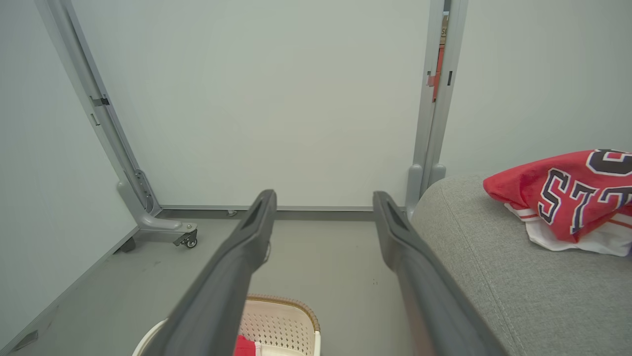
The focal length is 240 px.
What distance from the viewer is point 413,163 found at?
29.16 inches

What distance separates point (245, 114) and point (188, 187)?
14.89 inches

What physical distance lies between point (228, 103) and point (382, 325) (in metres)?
0.719

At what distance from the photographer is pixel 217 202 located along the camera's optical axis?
35.66 inches

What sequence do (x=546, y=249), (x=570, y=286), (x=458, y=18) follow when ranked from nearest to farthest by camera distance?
(x=570, y=286)
(x=546, y=249)
(x=458, y=18)

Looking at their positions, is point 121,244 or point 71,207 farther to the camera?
point 121,244

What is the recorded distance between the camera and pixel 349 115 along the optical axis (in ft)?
2.278

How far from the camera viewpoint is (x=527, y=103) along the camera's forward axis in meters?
0.618

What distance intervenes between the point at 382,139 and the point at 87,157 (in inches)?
33.31

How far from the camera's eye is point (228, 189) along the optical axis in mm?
870

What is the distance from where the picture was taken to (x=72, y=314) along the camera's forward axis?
2.108 feet

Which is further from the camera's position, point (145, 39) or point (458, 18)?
point (145, 39)

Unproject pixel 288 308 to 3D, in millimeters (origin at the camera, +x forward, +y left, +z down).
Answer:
(463, 51, 251)

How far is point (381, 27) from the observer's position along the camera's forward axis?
58.5 cm

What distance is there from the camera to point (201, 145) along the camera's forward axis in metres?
0.797

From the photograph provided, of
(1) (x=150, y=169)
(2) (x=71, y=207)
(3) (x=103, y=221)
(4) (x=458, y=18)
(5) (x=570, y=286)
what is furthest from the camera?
(1) (x=150, y=169)

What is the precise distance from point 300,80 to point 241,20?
208mm

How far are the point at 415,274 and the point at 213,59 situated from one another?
0.761 metres

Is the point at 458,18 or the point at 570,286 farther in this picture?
the point at 458,18

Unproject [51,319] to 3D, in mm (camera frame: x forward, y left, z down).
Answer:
(618, 729, 389)

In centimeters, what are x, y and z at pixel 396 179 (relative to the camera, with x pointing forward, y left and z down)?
(77.2, -26.0, 0.5)

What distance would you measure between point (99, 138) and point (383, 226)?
0.903 meters

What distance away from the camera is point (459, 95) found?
2.083 ft
